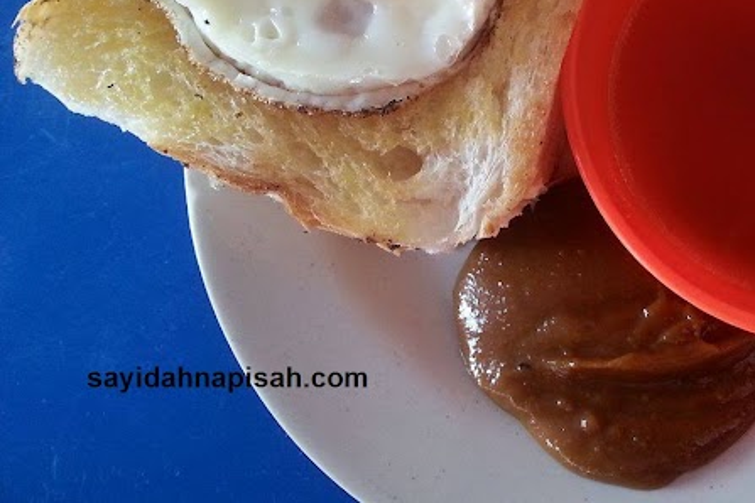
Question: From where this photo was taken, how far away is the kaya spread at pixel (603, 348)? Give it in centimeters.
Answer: 36.5 centimeters

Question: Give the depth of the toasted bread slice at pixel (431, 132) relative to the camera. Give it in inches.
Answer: 14.1 inches

